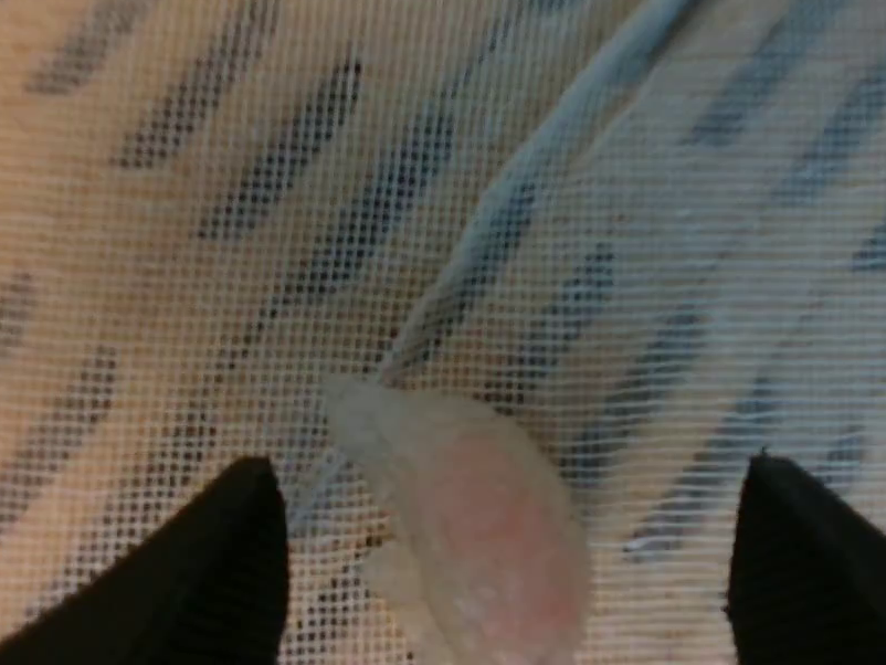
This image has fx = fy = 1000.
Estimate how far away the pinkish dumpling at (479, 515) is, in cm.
13.0
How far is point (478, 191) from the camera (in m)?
0.135
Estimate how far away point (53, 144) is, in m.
0.130
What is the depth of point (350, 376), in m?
0.133
